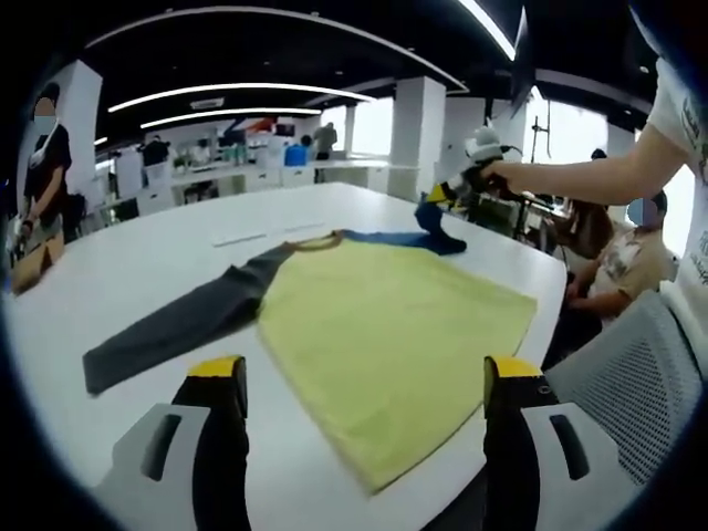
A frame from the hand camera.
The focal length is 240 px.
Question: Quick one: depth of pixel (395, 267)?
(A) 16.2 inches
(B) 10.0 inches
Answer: A

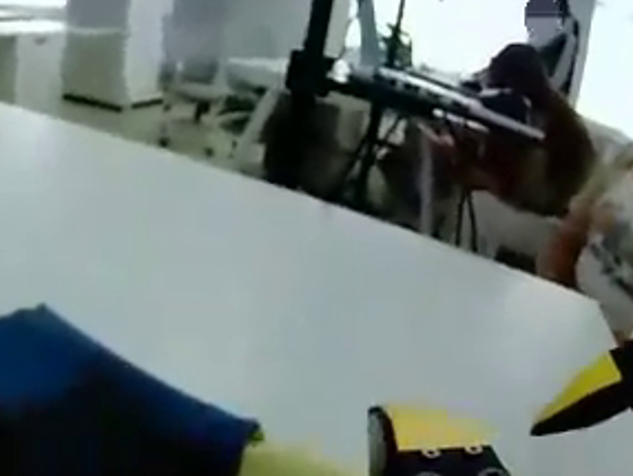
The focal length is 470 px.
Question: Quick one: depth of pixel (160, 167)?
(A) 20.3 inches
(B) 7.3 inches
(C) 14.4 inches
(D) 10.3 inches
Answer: A

